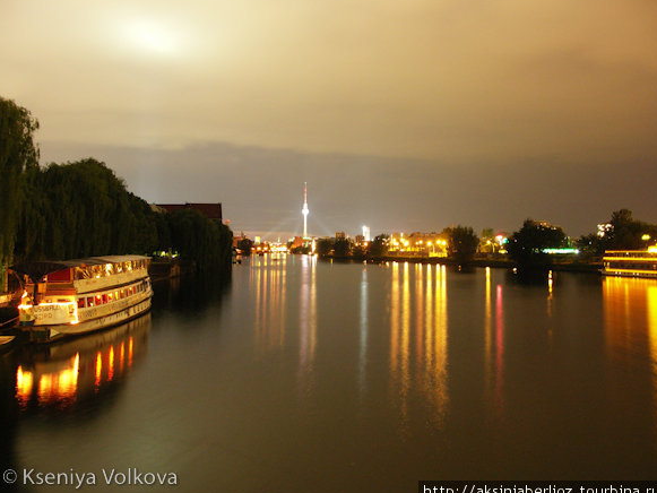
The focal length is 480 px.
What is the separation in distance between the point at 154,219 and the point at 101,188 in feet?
79.6

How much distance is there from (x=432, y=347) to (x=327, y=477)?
11.5m

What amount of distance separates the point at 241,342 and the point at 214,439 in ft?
34.4

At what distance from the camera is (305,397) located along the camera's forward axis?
1273 centimetres

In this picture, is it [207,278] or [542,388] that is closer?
[542,388]

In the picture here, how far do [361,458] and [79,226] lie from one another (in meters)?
21.8

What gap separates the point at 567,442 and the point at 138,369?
1236cm

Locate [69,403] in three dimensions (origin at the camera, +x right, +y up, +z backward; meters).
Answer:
(-6.44, -3.90, -11.87)

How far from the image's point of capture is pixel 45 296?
18821mm

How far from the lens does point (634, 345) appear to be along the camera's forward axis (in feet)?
65.4

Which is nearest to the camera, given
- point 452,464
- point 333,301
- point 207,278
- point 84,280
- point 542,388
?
point 452,464

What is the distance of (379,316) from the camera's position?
27864mm

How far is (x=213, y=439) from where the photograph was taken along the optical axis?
9836mm

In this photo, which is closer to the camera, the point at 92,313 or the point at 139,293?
the point at 92,313

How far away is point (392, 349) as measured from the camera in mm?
18537

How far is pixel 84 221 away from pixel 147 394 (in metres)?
16.1

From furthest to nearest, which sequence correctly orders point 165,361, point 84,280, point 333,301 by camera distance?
point 333,301 > point 84,280 > point 165,361

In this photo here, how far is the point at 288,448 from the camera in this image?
9.48 m

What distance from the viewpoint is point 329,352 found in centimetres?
1825

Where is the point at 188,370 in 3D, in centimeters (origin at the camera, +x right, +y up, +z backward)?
(-455, -403, -1548)

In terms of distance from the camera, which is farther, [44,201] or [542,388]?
[44,201]

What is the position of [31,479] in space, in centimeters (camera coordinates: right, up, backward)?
(-513, -403, -822)

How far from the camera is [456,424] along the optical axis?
10.8 metres
